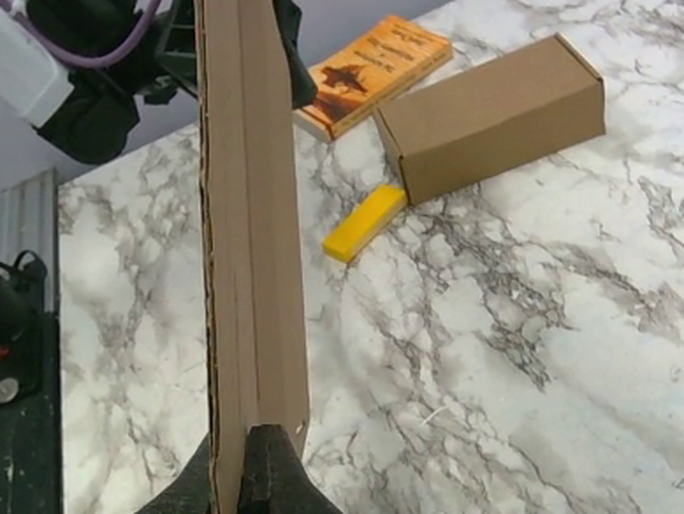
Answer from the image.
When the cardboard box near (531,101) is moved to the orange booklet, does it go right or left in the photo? left
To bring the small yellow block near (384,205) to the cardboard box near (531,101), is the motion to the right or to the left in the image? right
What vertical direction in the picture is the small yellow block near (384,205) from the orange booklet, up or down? down
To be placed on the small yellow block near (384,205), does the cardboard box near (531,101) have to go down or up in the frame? down
